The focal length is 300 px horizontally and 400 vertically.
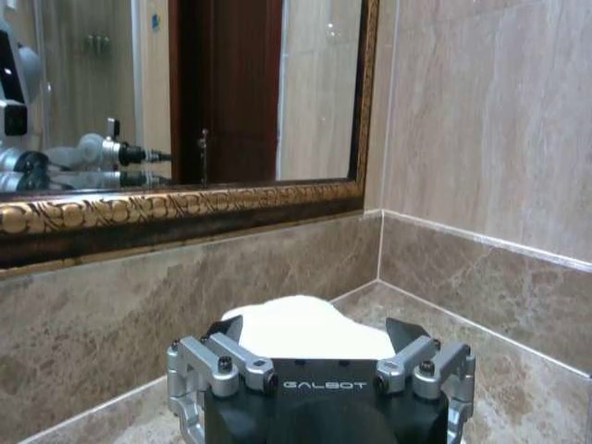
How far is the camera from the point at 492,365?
0.432 meters

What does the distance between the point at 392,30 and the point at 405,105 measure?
123 mm

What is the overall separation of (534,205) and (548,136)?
3.19 inches

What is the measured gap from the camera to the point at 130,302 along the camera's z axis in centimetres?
33.1

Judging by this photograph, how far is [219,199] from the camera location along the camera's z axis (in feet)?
1.234

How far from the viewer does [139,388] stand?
0.349 metres

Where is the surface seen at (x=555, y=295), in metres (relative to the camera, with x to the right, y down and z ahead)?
(0.385, 0.077, 0.445)

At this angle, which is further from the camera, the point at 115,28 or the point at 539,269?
the point at 115,28

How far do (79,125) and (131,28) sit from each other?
0.550m

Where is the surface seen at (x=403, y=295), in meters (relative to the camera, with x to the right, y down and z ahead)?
(0.214, 0.104, 0.607)

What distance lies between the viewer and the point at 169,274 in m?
0.356

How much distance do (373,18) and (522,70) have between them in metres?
0.247

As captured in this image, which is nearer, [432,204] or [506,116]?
[506,116]

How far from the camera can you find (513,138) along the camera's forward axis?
1.600 feet

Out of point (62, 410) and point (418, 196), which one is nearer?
point (62, 410)

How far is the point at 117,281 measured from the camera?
31.9 cm

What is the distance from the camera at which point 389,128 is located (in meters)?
0.644

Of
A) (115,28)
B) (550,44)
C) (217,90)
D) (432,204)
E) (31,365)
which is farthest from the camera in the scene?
(115,28)

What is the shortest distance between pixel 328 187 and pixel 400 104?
0.807 feet

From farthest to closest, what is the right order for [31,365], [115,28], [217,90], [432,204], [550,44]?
[115,28] → [217,90] → [432,204] → [550,44] → [31,365]

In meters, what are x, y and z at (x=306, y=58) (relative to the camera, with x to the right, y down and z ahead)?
(0.024, -0.338, 0.804)

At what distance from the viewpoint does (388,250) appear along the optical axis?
2.121 ft

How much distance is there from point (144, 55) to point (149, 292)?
1.677m
